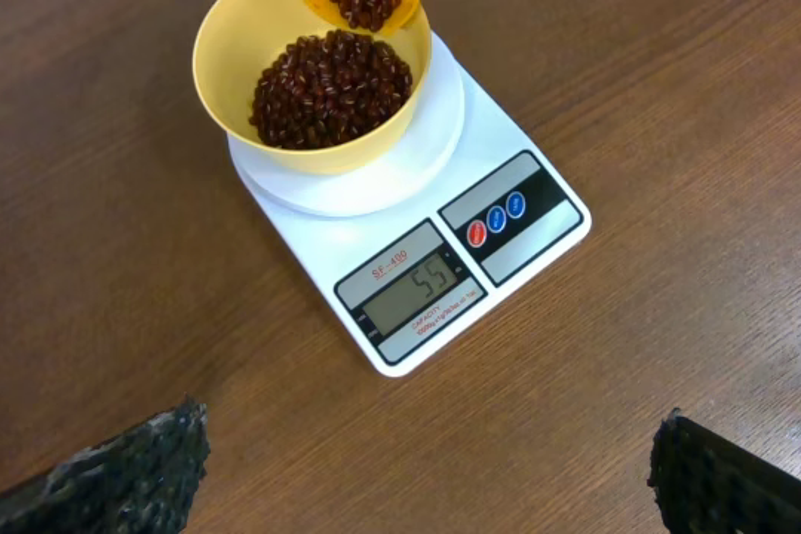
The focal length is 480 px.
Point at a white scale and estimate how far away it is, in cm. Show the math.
Pixel: (422, 235)
Endpoints: (305, 266), (505, 116)
Apparent span = √((505 − 305)² + (266 − 116)²) = 250 px
True span ≈ 15.0 cm
Distance = focal length × true span ÷ apparent span = 480 × 15.0 ÷ 250 = 28.8 cm
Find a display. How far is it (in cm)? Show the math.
Pixel: (427, 281)
Endpoints: (373, 320), (447, 266)
Apparent span = √((447 − 373)² + (320 − 266)²) = 92 px
True span ≈ 5.1 cm
Distance = focal length × true span ÷ apparent span = 480 × 5.1 ÷ 92 = 26.6 cm
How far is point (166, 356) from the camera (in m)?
0.28
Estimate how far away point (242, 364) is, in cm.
27.9
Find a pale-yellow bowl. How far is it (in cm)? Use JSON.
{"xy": [249, 28], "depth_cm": 26.4}
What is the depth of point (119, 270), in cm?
29.9
